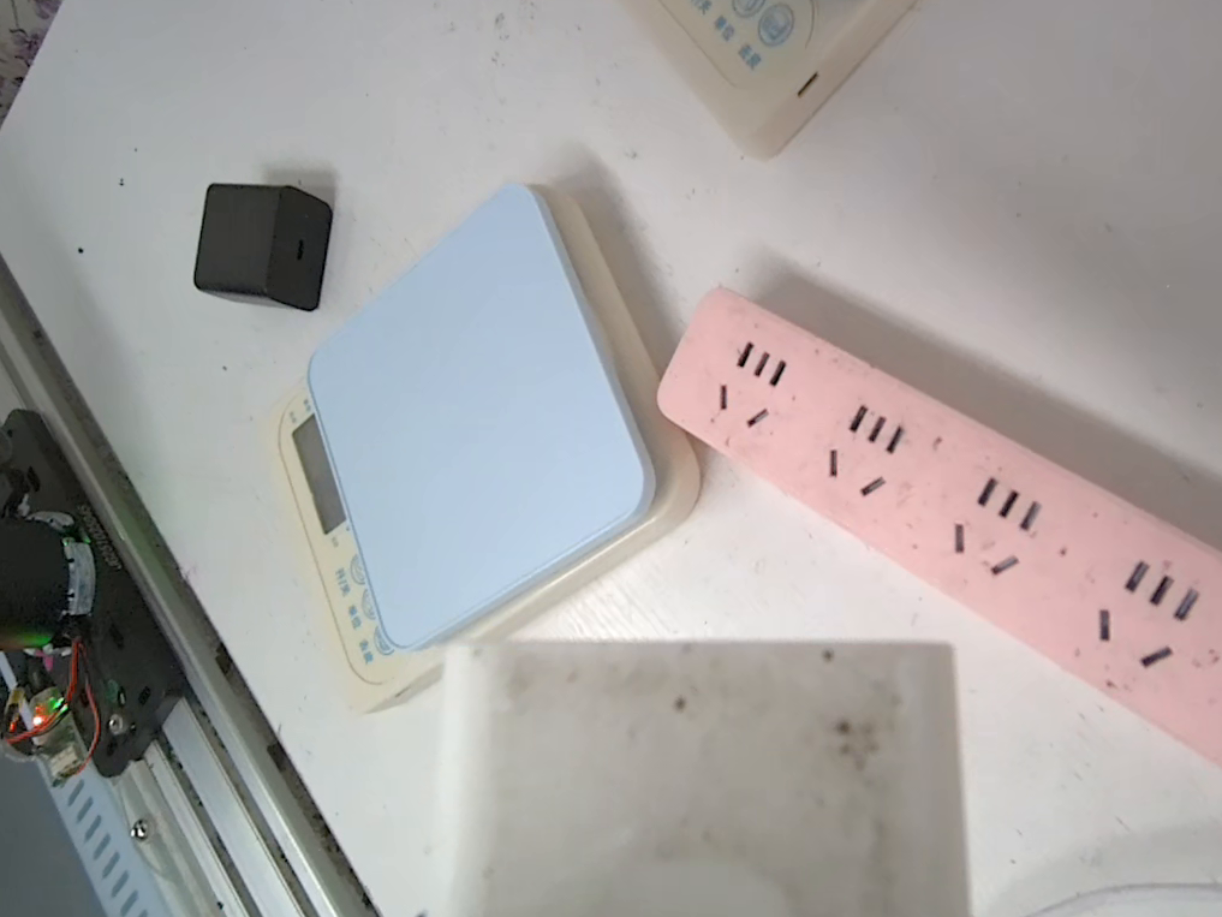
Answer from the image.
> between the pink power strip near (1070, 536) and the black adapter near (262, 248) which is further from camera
The black adapter.
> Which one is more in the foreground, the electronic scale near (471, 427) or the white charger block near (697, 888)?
The white charger block.
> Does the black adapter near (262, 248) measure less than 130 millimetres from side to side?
Yep.
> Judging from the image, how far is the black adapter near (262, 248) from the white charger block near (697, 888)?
36.5 centimetres.
